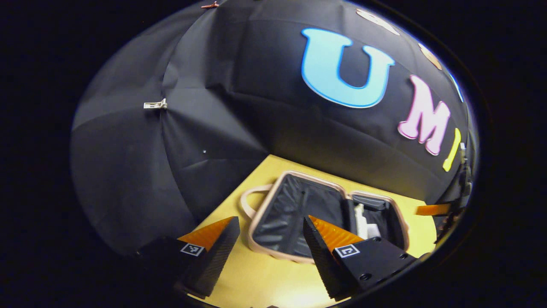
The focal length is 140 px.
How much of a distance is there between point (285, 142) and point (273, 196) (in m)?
0.295

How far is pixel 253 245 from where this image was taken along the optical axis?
0.682 ft

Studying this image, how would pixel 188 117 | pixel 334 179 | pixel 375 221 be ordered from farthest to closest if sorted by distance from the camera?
pixel 334 179
pixel 188 117
pixel 375 221

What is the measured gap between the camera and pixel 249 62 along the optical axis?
361mm

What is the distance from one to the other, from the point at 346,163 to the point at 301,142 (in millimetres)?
223

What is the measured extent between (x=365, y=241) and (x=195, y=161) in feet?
2.023

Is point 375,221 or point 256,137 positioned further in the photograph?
point 256,137

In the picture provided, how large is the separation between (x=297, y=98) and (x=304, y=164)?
1.135 feet

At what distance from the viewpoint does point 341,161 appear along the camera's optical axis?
1.721 feet

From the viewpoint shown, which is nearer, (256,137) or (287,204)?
(287,204)

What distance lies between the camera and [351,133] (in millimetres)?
415

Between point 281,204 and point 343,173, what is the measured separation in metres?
0.387

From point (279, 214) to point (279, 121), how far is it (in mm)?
359

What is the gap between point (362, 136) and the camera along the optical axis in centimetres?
40.6

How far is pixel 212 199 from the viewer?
564 millimetres

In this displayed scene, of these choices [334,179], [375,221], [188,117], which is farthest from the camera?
[334,179]

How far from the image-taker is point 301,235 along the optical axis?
24.6cm

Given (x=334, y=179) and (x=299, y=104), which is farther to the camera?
(x=334, y=179)

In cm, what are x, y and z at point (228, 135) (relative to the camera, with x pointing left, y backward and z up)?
(18.7, -54.7, 9.9)

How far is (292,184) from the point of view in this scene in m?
0.418

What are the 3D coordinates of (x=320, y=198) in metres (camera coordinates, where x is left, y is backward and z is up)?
(-0.142, -0.375, -0.143)

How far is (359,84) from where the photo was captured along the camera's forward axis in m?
0.293

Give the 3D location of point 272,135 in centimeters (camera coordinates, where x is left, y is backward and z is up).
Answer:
(0.0, -55.6, 9.5)
